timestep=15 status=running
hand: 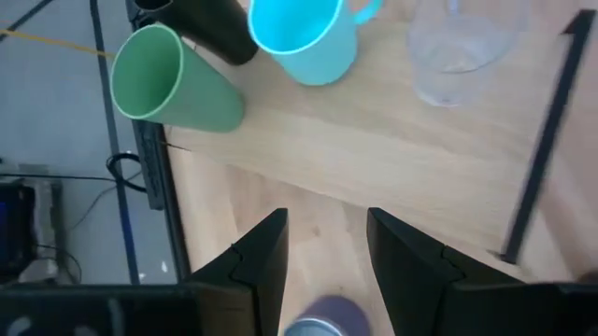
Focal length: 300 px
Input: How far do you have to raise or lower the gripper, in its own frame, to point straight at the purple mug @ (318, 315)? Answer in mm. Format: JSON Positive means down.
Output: {"down_mm": 237}
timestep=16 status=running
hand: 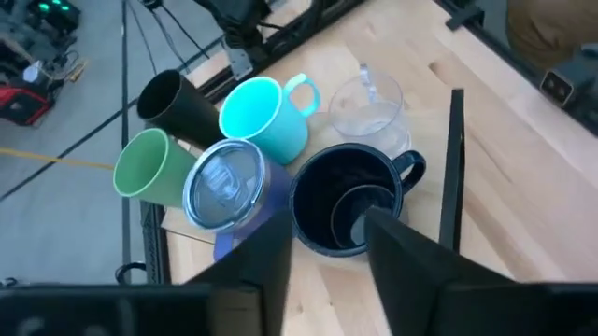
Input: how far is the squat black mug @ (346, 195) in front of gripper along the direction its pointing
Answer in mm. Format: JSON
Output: {"result_mm": 203}
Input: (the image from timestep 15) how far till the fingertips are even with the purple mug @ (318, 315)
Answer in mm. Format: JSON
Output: {"result_mm": 192}
